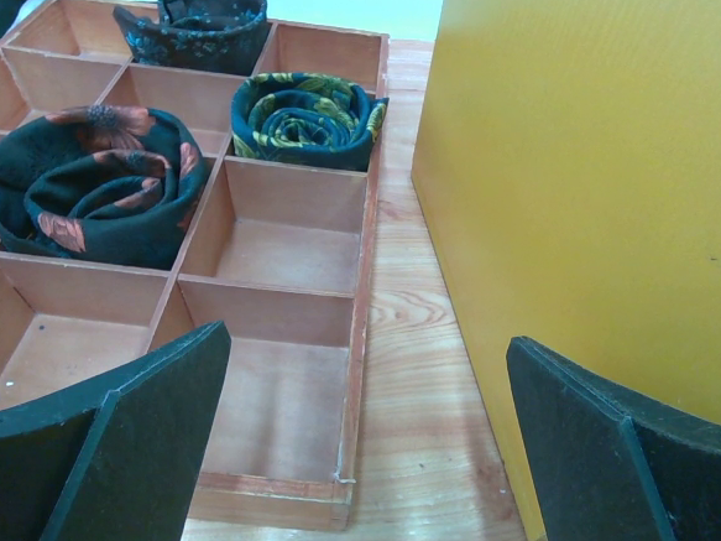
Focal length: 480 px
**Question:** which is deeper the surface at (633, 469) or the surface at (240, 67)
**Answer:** surface at (240, 67)

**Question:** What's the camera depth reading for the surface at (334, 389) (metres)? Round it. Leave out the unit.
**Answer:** 0.24

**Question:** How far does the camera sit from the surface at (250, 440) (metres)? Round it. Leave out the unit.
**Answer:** 0.22

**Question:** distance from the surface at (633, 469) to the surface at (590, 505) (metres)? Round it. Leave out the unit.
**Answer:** 0.02

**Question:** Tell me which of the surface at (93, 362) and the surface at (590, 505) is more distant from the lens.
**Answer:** surface at (93, 362)

